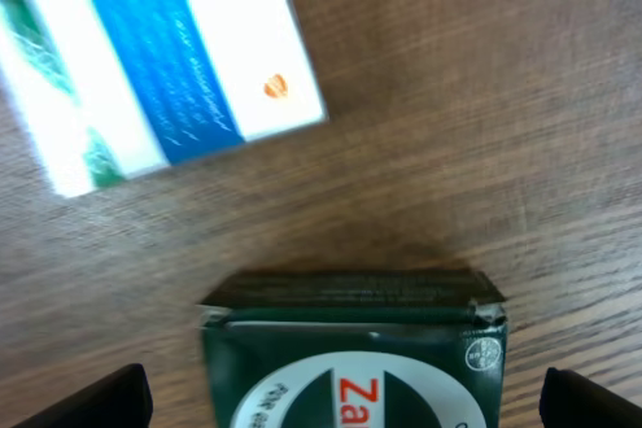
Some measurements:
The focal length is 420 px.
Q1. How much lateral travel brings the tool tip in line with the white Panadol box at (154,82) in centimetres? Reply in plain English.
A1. The lateral offset of the white Panadol box at (154,82) from the gripper fingertips is 3.3 centimetres to the left.

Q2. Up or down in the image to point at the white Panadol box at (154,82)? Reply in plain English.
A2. The gripper, to aim squarely at the white Panadol box at (154,82), must move in the image up.

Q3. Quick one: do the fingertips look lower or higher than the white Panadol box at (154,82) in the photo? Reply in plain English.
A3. The fingertips are lower in the photo.

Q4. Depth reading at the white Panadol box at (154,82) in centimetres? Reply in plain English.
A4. From the lens, the white Panadol box at (154,82) is about 6.9 centimetres away.

